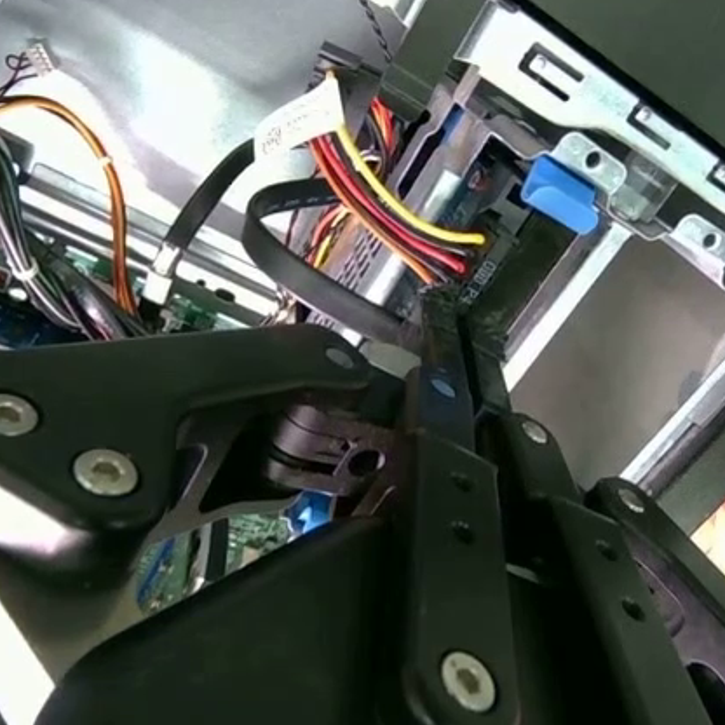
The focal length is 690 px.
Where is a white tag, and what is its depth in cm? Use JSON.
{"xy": [316, 114], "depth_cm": 15.5}
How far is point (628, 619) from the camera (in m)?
0.080
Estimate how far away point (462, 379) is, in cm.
12.8
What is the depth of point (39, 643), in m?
0.065
